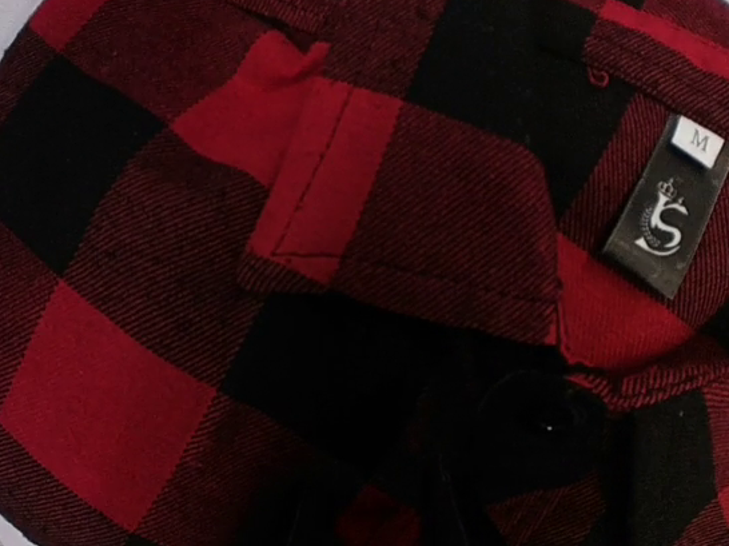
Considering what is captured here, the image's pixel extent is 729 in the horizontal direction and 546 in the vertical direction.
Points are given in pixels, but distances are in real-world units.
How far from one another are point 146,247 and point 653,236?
9.4 centimetres

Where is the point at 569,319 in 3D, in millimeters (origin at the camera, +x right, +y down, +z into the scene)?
(39, 9, 81)

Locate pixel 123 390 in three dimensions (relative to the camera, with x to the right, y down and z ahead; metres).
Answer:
(-0.045, 0.022, 0.077)

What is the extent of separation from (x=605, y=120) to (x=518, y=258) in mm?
36

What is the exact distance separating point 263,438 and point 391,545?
3.4 centimetres

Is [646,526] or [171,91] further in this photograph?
[171,91]

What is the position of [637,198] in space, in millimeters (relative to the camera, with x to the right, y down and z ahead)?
(52, -14, 76)

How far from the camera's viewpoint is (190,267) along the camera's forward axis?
3.13 inches

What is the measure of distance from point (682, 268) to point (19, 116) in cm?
14.3

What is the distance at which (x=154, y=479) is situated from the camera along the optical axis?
0.254ft

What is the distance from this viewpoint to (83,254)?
0.077m

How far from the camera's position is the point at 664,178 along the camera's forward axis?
75 mm

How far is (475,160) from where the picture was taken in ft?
0.250

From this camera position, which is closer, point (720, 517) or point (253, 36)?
point (720, 517)

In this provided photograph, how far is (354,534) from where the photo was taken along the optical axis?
85 mm

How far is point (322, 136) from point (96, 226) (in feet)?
0.152

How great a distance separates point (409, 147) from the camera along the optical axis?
7.9 centimetres

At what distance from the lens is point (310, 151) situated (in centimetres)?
8.2

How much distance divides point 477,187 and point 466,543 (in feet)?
0.196

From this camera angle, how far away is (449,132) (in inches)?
3.06
